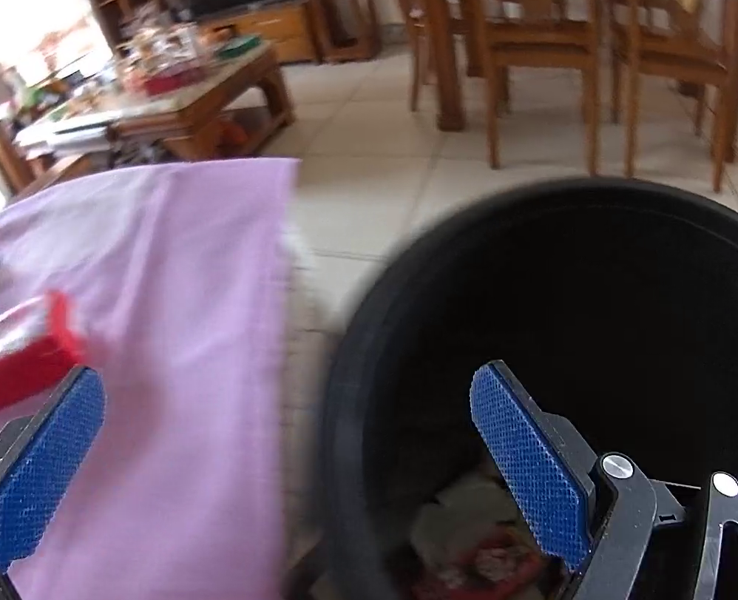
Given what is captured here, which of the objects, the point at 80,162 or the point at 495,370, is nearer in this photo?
the point at 495,370

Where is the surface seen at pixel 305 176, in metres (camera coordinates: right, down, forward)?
(-0.262, -0.518, 1.866)

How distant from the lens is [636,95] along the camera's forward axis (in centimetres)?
132.3

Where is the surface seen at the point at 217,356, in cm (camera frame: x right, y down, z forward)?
(-6.8, 2.7, 20.1)

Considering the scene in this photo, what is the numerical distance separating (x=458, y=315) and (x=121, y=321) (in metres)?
0.190

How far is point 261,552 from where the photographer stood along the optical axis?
0.439 ft

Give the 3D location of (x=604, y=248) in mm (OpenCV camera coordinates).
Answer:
(140, -26, 244)

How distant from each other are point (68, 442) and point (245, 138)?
6.895ft

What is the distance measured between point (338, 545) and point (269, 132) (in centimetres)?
224.1

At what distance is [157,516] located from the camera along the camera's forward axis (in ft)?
0.492

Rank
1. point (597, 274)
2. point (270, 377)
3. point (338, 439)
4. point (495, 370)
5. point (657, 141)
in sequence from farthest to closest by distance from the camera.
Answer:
1. point (657, 141)
2. point (597, 274)
3. point (270, 377)
4. point (338, 439)
5. point (495, 370)

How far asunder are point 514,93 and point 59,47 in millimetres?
3814

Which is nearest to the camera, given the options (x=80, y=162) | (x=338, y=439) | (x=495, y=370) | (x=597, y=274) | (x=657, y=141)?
(x=495, y=370)

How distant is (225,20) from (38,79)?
178.8cm

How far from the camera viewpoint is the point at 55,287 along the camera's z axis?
279 mm

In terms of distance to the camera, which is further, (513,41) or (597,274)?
(513,41)

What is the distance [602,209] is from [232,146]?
1955 millimetres

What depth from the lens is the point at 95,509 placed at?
0.507ft

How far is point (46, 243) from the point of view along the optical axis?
32.5cm

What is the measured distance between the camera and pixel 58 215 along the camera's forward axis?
13.95 inches

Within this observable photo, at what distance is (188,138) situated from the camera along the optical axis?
5.298ft

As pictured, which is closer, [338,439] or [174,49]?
[338,439]

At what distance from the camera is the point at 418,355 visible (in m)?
0.220
